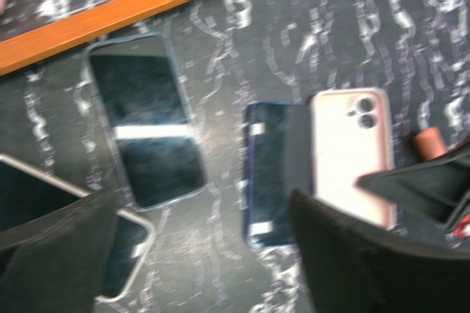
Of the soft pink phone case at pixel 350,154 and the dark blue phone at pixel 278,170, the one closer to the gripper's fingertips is the dark blue phone.
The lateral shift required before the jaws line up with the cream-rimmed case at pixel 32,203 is 136 millimeters to the left.
